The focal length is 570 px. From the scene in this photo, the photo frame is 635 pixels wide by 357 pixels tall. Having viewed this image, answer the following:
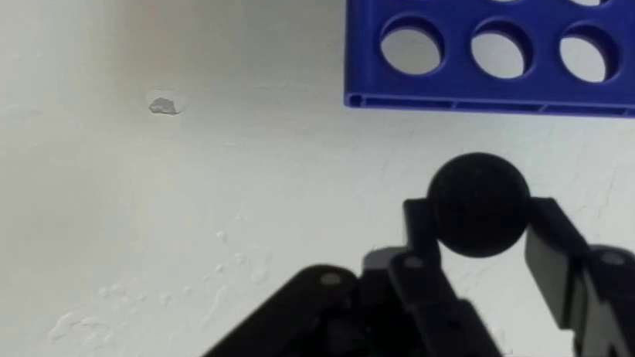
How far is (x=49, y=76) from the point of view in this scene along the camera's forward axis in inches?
11.08

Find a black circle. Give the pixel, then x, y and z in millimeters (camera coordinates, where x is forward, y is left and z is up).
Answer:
(479, 205), at (163, -48, -8)

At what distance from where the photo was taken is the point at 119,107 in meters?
0.285

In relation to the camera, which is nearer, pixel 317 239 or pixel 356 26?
pixel 356 26

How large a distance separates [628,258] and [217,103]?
21.8 centimetres

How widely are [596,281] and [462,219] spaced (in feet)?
0.173

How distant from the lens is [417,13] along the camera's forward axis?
0.689 ft

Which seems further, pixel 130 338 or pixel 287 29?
pixel 287 29

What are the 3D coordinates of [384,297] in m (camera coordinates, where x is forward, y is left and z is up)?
(0.122, -0.014, -0.026)

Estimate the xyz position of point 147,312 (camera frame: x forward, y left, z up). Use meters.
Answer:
(0.274, 0.077, -0.062)

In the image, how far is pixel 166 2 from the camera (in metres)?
0.297

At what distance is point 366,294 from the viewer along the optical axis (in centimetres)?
12.3

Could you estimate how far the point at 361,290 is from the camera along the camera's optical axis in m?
0.124

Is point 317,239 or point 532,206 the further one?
point 317,239

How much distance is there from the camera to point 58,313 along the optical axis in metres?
0.267

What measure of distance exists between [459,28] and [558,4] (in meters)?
0.040

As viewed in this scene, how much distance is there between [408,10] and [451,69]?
0.093 feet

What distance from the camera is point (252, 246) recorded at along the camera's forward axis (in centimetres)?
28.8
